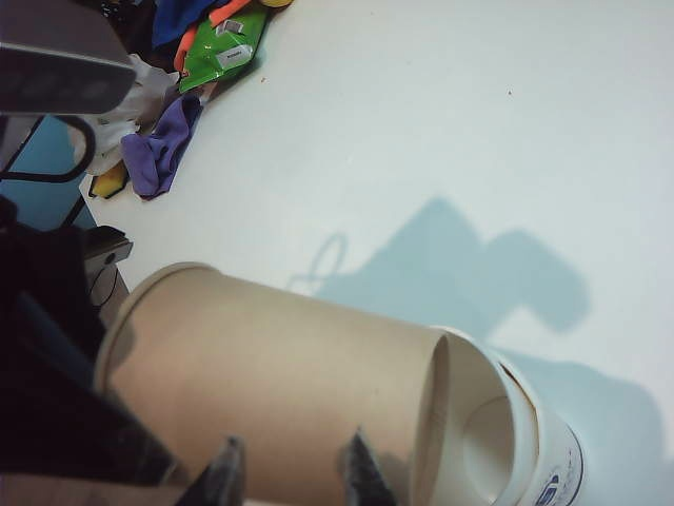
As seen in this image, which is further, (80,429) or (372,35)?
(372,35)

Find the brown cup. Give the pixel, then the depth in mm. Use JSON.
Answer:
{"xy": [275, 373], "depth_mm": 131}

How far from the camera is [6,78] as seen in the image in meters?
0.11

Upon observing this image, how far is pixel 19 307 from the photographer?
0.478 feet

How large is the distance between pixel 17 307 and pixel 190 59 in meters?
0.66

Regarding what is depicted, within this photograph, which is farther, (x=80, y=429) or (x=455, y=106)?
(x=455, y=106)

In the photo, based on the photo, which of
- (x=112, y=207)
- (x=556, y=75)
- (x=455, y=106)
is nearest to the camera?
(x=556, y=75)

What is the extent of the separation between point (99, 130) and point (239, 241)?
0.39 meters

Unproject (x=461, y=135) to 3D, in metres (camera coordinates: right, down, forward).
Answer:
(0.093, -0.091, 0.377)

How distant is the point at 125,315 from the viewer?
147 millimetres

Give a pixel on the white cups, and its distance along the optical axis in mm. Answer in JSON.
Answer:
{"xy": [527, 443], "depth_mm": 163}

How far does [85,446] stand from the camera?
13.5cm

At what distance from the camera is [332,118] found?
510 millimetres

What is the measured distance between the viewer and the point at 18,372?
0.411 ft

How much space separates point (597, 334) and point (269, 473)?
0.655 ft

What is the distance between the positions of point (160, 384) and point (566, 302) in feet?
0.73

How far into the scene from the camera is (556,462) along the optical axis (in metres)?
0.18

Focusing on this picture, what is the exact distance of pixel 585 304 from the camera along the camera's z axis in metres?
0.26

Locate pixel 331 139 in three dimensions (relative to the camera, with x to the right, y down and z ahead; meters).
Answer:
(-0.012, -0.116, 0.495)
